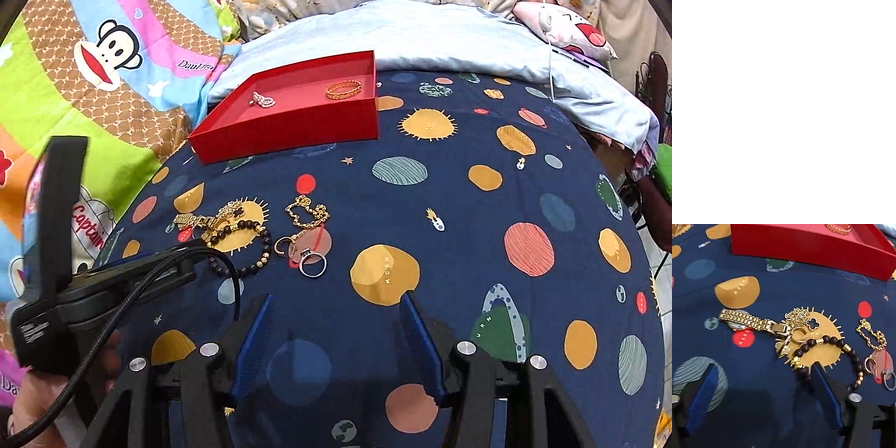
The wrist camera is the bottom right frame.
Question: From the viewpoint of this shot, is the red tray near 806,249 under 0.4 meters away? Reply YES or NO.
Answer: YES.

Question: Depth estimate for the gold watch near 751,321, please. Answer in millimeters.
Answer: 154 millimeters.

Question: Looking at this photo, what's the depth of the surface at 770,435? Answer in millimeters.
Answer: 112 millimeters.

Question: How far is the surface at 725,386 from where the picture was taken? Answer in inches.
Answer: 4.9 inches.

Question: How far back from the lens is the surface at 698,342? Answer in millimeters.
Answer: 138 millimeters.

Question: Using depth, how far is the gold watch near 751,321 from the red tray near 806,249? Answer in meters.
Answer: 0.118 meters.

